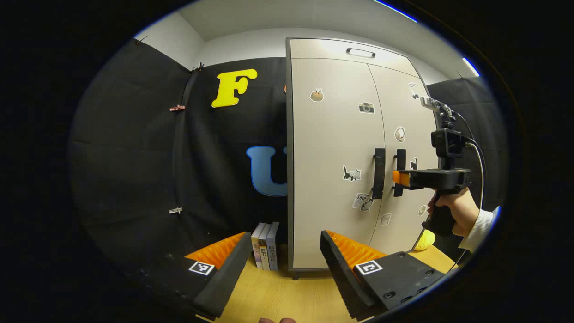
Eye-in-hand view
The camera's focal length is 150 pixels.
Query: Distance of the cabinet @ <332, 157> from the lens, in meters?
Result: It's about 0.370 meters away.
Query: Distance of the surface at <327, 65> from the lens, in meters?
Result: It's about 0.359 meters away.
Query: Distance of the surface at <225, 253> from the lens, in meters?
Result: It's about 0.091 meters away.
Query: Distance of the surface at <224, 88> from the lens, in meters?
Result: It's about 0.777 meters away.
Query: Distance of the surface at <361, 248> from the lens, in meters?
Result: It's about 0.090 meters away.
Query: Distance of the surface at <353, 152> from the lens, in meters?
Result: It's about 0.363 meters away.
